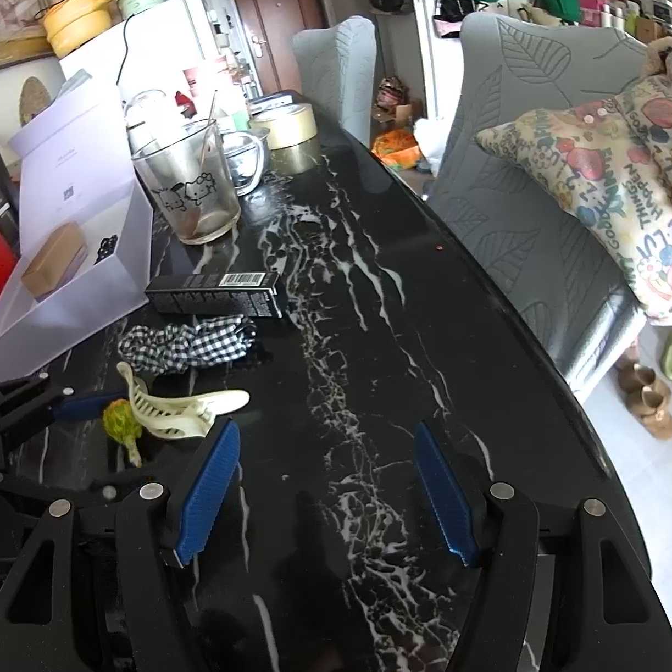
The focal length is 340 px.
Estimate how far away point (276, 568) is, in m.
0.127
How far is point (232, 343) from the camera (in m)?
0.197
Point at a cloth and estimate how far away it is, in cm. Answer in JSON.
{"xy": [176, 348], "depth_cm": 19.8}
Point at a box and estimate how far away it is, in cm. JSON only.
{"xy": [79, 174], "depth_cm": 36.0}
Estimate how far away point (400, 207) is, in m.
0.289
